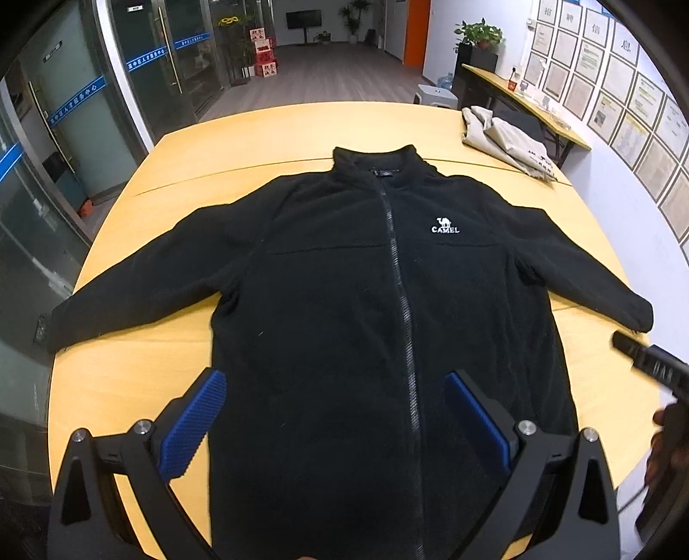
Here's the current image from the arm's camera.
Q: what is distance of the folded beige garment to the camera
A rough figure will do. Answer in a sentence.
A: The camera is separated from the folded beige garment by 21 in.
Q: Let me know the depth of the point at (x=339, y=103). A rough figure will do. Answer in a sentence.
A: The distance between the lens and the point at (x=339, y=103) is 28 in.
Q: Give the pixel coordinates of a black fleece jacket.
A: (x=366, y=302)
Q: Check whether the point at (x=234, y=93) lies at a greater depth than the point at (x=380, y=169).
A: yes
